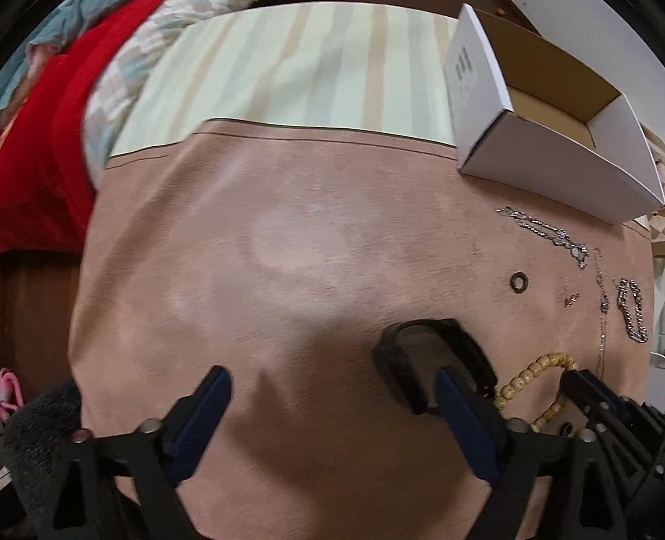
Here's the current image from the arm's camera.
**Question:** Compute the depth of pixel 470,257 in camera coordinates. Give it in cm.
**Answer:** 15.5 centimetres

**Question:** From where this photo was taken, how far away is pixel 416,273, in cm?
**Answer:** 15.5 centimetres

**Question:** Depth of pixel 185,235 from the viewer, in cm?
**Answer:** 16.2 centimetres

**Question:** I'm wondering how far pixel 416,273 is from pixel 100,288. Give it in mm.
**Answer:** 223 millimetres

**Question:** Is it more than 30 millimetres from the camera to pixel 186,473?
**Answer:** yes

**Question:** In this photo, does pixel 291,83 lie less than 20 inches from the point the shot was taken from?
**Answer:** yes

